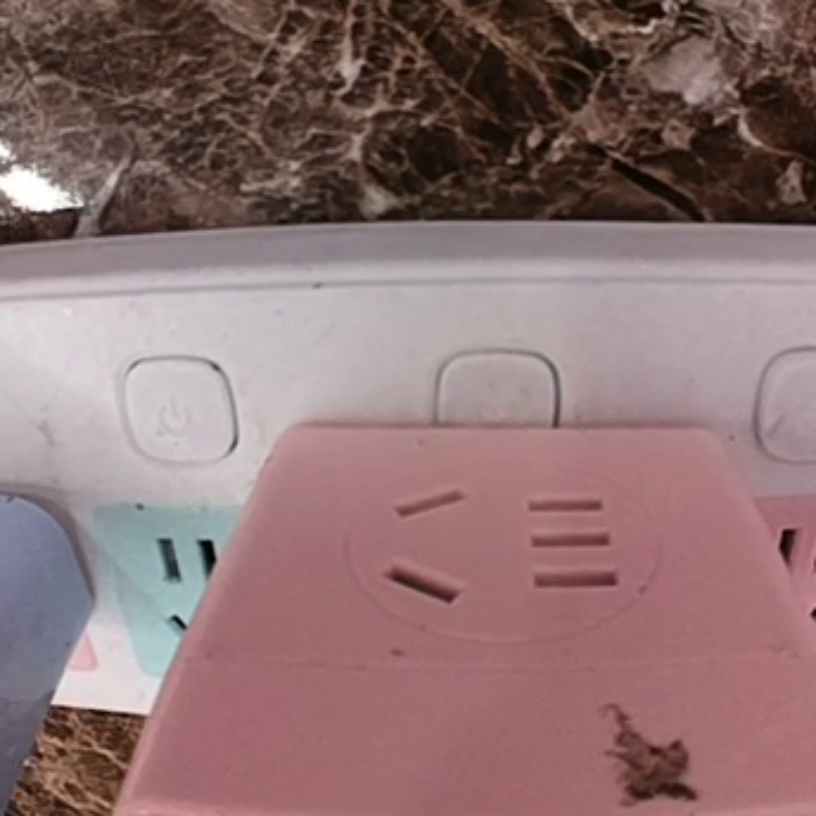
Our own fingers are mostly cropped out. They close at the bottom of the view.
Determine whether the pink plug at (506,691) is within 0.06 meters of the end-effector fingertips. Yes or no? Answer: Yes.
